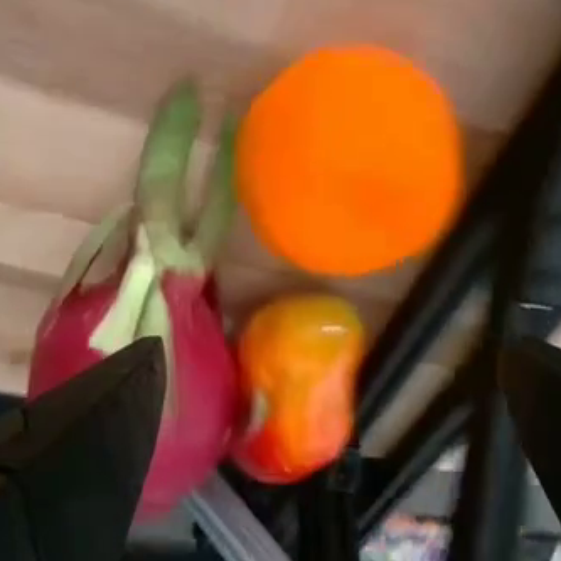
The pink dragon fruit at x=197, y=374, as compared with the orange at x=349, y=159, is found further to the left in the image.
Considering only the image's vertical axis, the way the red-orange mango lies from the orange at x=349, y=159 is down.
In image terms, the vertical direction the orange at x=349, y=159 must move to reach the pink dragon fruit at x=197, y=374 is down.
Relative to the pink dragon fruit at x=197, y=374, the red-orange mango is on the right in the image.
